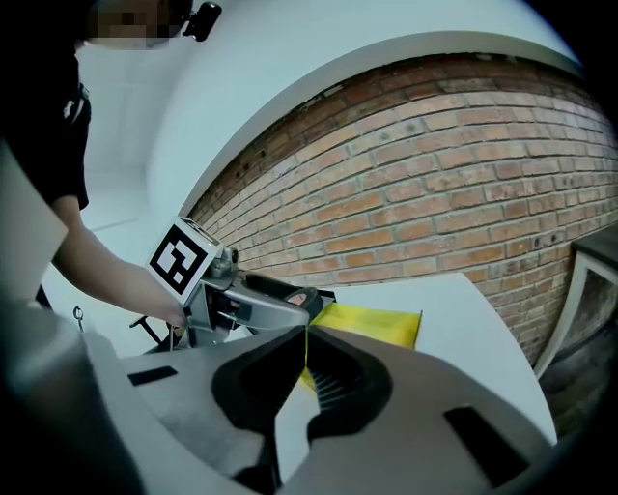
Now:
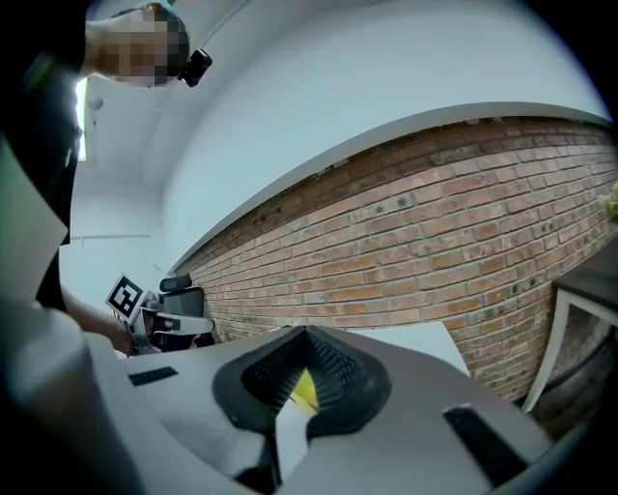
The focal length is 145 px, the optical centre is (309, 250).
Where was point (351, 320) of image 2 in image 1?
[355, 274]
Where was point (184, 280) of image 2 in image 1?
hidden
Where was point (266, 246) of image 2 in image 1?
[252, 198]
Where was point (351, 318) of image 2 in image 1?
[355, 271]
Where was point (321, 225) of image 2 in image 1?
[314, 162]
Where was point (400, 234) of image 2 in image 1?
[411, 165]
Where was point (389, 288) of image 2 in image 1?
[401, 232]
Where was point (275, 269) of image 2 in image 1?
[265, 223]
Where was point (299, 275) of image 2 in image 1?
[292, 225]
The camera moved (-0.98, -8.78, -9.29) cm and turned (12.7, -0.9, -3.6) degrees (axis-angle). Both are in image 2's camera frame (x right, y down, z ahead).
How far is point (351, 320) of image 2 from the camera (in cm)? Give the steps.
Same point in image 1: (355, 274)
Lens distortion: small
With the camera's turn undone = (355, 274) rotated by (-12.7, 0.9, 3.6) degrees = (358, 312)
Disparity in y = 312 − 320 = -8 px, too small to triangulate
Depth ≈ 55.5 cm
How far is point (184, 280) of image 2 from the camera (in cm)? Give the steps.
Same point in image 1: hidden, so can't triangulate
Depth ≈ 114.8 cm
